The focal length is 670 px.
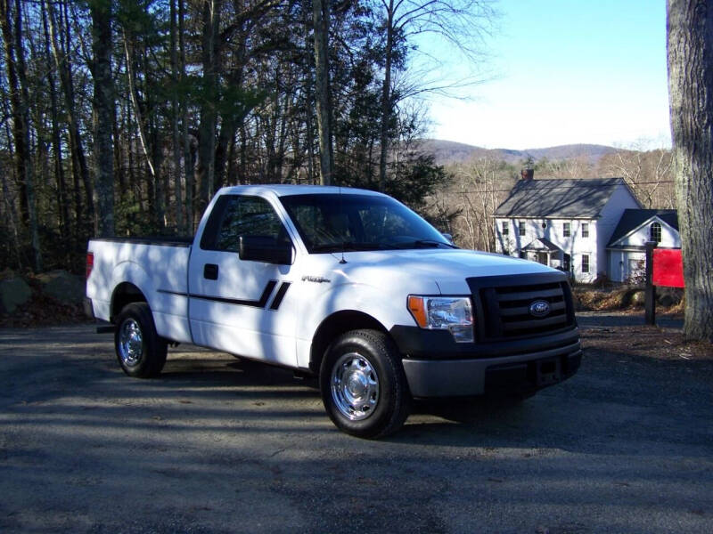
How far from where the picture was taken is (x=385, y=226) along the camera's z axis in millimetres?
6398

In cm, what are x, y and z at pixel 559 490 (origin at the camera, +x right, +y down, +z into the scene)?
(127, 141, 422)

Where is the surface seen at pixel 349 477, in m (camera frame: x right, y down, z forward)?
(-0.04, 1.40, 4.46)

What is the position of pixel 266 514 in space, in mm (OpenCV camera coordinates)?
(-521, 1430, 3875)

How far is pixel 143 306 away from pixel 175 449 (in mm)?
2700

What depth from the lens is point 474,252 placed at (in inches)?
245

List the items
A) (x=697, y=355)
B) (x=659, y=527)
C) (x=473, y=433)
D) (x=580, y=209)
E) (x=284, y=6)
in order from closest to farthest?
(x=659, y=527)
(x=473, y=433)
(x=697, y=355)
(x=284, y=6)
(x=580, y=209)

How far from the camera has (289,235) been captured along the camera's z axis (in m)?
5.96

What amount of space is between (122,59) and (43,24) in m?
2.55

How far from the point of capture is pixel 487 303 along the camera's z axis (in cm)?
498

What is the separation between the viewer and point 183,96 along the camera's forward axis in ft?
57.4

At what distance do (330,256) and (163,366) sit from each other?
116 inches

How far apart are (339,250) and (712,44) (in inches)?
247

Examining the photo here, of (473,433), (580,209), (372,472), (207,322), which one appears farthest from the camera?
(580,209)

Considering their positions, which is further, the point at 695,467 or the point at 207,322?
the point at 207,322

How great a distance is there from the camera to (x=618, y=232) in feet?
174

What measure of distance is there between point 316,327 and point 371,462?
124 cm

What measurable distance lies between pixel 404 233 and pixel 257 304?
1545 mm

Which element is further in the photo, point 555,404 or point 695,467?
point 555,404

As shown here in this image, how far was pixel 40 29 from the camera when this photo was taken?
69.5ft

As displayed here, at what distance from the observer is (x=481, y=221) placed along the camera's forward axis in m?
75.8

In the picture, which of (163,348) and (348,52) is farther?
(348,52)

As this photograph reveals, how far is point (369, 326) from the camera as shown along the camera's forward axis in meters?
5.38
